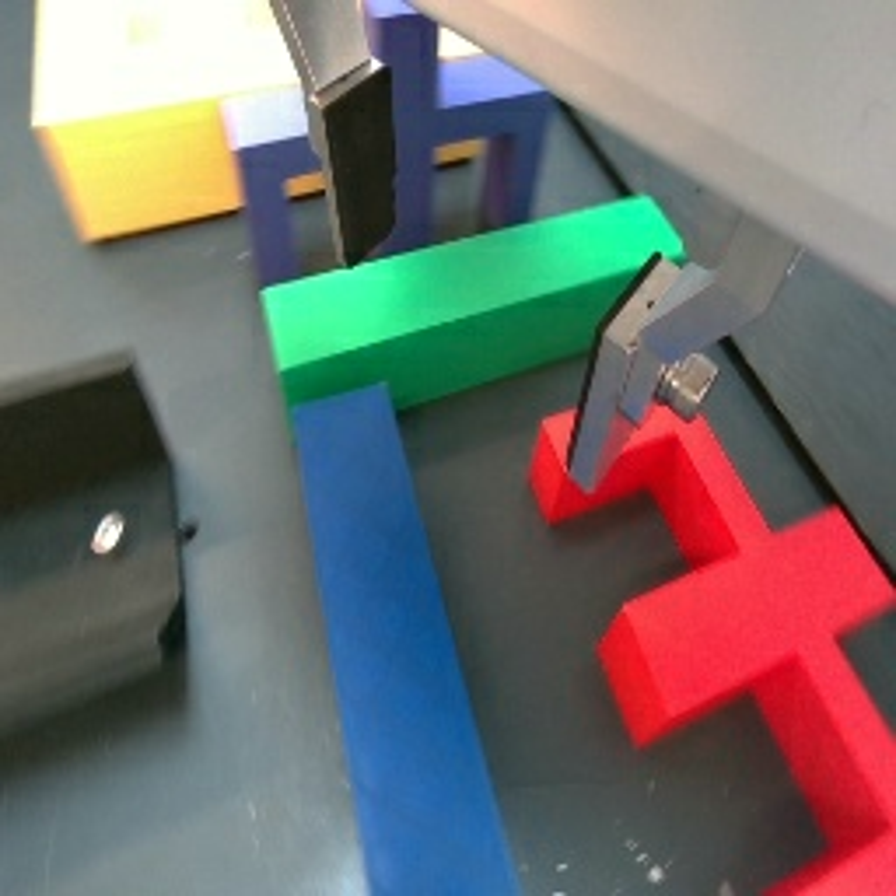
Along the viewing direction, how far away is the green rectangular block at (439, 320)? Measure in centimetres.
23.1 cm.

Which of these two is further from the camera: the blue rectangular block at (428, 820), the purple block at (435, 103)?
The purple block.

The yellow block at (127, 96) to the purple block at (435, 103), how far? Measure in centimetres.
14.9 cm.

